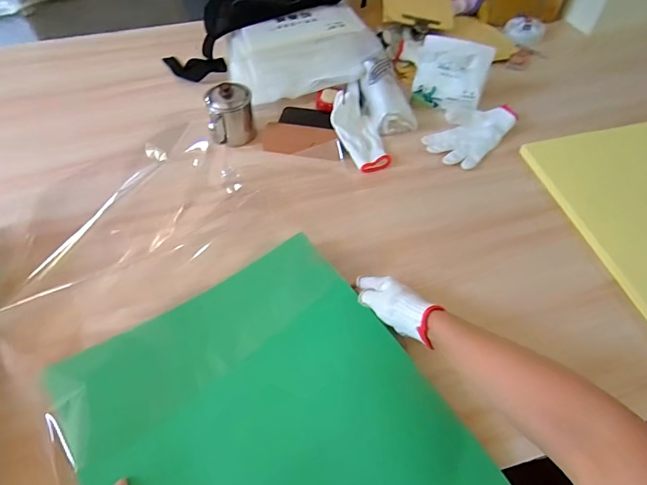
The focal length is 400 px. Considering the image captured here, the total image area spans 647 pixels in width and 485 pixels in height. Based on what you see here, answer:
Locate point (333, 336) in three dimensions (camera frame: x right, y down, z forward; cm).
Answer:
(1.4, 12.9, 55.1)

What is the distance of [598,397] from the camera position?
1.165 ft

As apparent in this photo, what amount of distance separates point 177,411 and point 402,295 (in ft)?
1.06

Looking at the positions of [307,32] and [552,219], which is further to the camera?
[307,32]

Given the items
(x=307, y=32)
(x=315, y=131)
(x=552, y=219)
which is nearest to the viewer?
(x=552, y=219)

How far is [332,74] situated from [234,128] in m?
0.28

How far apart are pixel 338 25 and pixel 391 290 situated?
739mm

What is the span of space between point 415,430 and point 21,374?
50.2 centimetres

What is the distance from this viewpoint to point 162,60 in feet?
3.54

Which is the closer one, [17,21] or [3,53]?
[3,53]

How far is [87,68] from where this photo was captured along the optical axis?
43.29 inches

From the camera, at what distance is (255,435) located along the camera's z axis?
50.8 cm

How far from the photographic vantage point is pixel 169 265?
66.7 centimetres

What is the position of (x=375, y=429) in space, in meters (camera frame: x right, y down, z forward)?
(0.065, 0.234, 0.501)

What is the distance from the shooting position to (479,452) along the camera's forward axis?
476mm

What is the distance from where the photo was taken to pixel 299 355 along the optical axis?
0.55 metres

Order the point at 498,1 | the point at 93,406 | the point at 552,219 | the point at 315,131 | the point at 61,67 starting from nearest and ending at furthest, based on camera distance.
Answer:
the point at 93,406
the point at 552,219
the point at 315,131
the point at 61,67
the point at 498,1

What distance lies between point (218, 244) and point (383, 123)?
44.5cm

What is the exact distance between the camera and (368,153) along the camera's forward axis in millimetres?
834

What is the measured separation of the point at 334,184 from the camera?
828 mm

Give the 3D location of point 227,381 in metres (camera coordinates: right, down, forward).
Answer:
(-0.128, 0.185, 0.532)

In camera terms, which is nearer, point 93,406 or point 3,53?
point 93,406

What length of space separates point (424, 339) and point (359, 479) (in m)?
0.18
